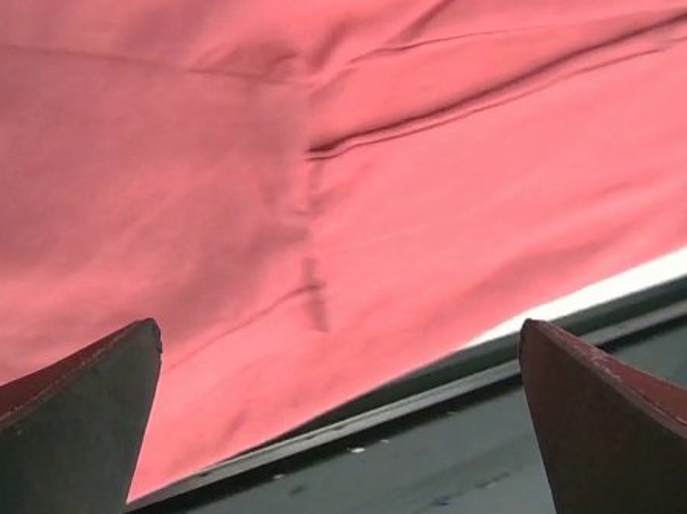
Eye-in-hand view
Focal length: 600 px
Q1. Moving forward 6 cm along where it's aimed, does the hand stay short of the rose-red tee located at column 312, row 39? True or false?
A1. true

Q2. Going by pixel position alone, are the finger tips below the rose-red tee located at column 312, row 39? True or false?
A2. true

